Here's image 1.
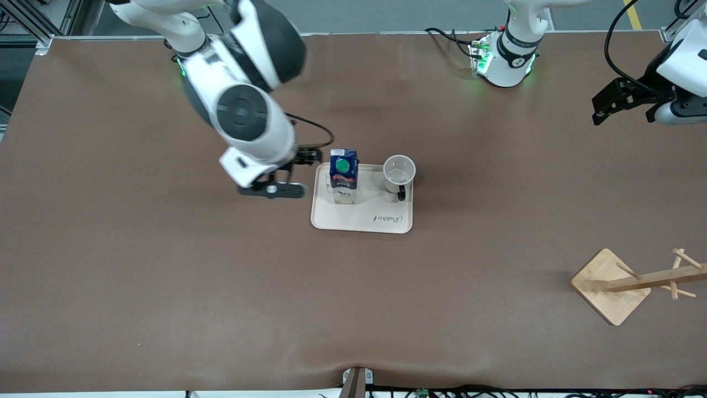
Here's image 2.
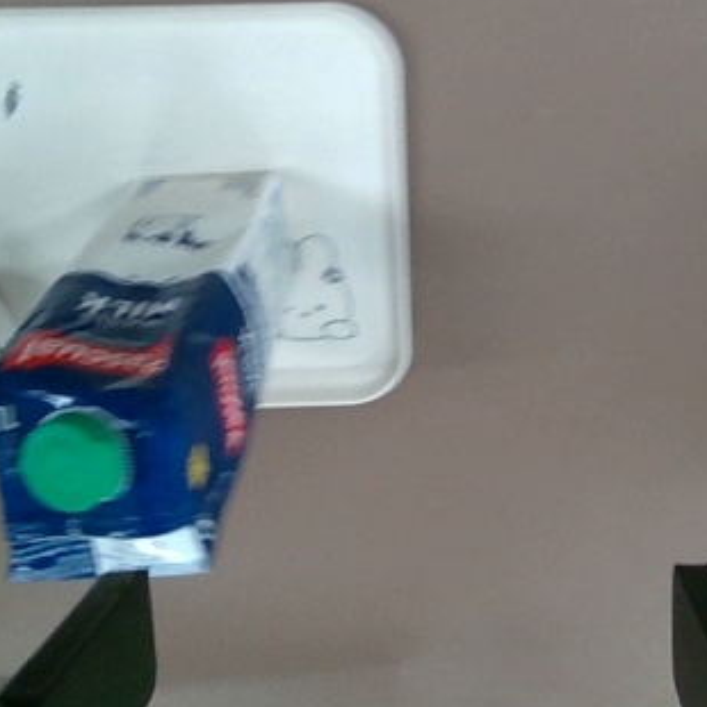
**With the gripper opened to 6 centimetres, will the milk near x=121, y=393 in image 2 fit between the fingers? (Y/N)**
N

